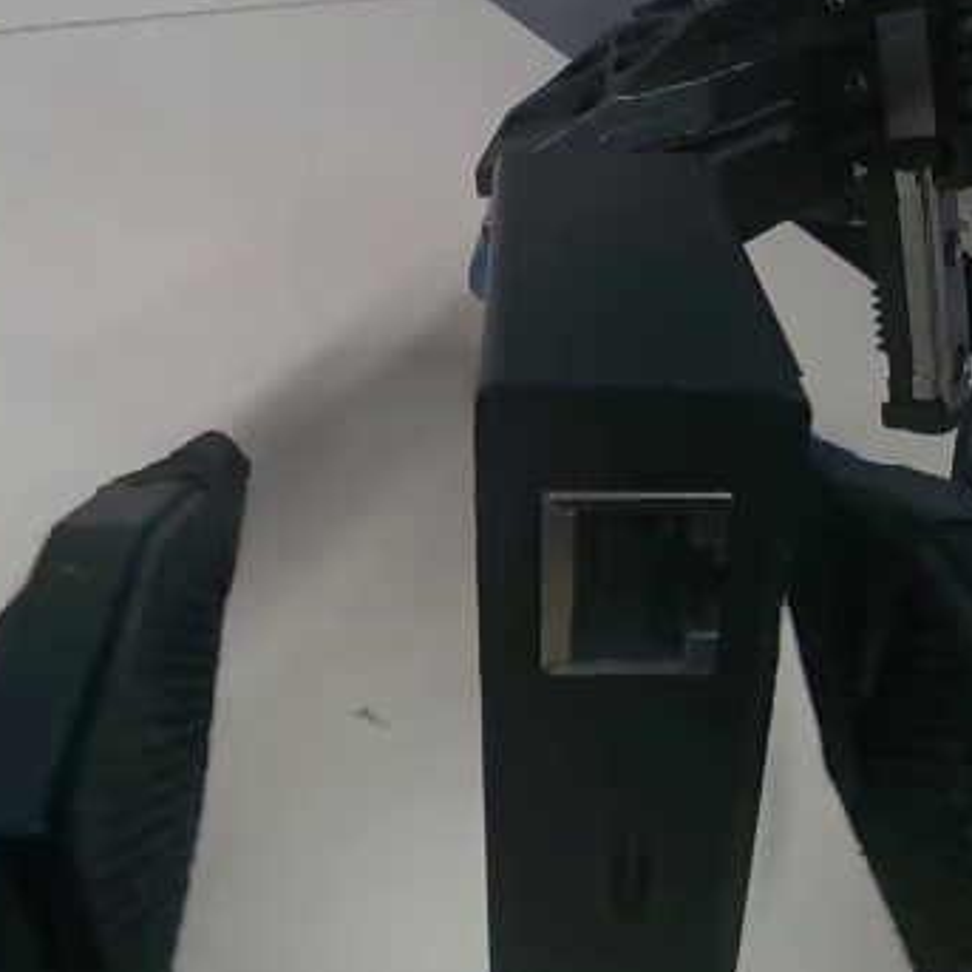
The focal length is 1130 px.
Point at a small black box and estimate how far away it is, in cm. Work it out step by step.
Position in the image: (627, 554)
Opposite edges: (480, 566), (780, 586)
Apparent size = √((780 − 480)² + (586 − 566)²) = 301 px
Real size ≈ 2.1 cm
Depth = focal length × real size / apparent size = 1130 × 2.1 / 301 = 7.9 cm
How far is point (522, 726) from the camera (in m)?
0.086
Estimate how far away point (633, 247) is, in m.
0.097
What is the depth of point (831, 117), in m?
0.158
